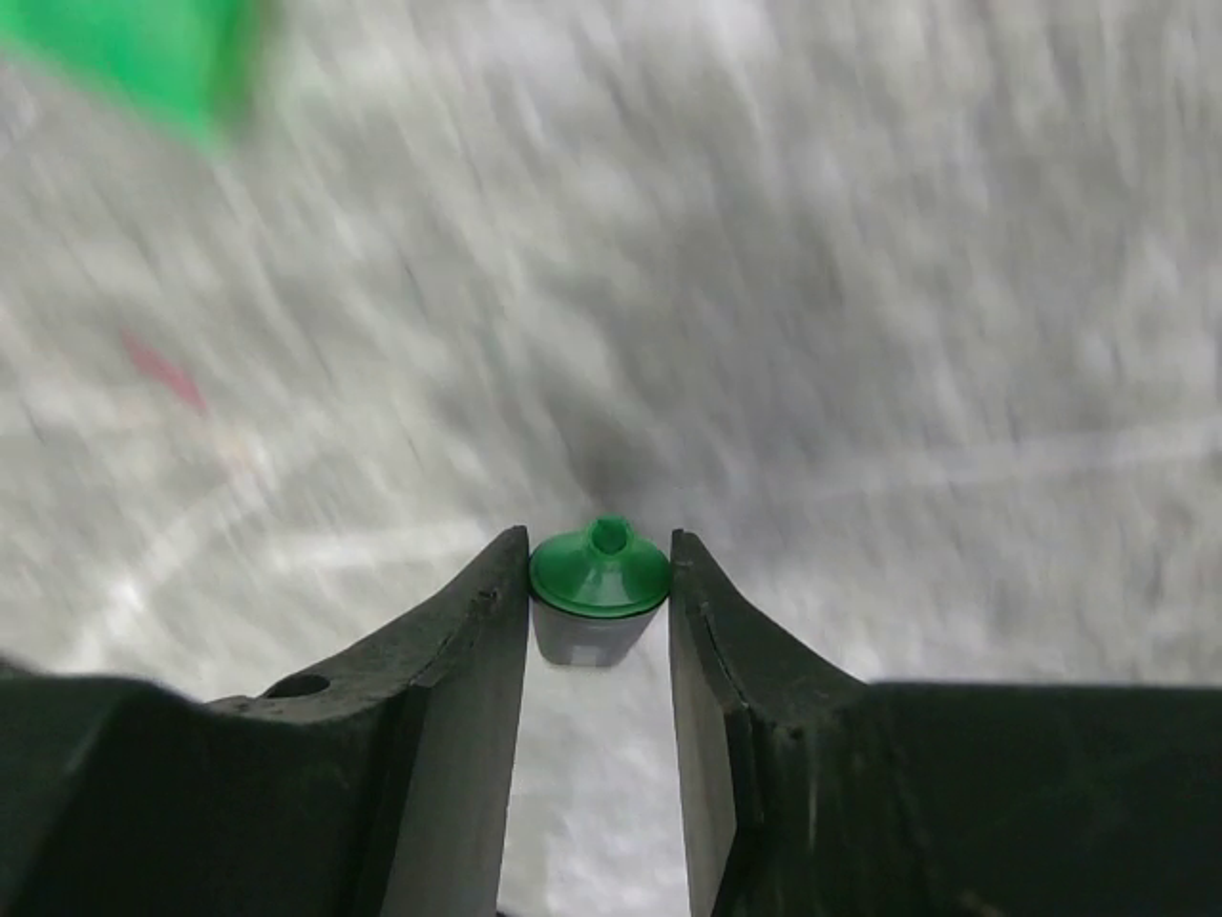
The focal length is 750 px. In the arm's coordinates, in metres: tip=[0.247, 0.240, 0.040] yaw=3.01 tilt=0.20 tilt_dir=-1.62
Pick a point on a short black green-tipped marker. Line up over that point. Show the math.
Short black green-tipped marker: at (600, 570)
Spot straight below the gripper: (598, 547)
Error right in the image ~ 0.001 m
Error up in the image ~ 0.007 m (measured parallel to the ground, though from here the point appears below the landing spot)
Image right, in the arm's axes = (cos(yaw), sin(yaw)) = (cos(3.01), sin(3.01)) = (-0.991, 0.131)
Image up, in the arm's axes = (-sin(yaw), cos(yaw)) = (-0.131, -0.991)
Move = error right * image right + error up * image up = 0.001 * (-0.991, 0.131) + 0.007 * (-0.131, -0.991) = (-0.002, -0.007) m
New position = tip + move = (0.247, 0.240) + (-0.002, -0.007) = (0.245, 0.233) m
Length of the move = sqrt((-0.002)**2 + (-0.007)**2) = 0.007 m
Lined up before moving (within 0.02 m)? 0.007 < 0.02, so yes
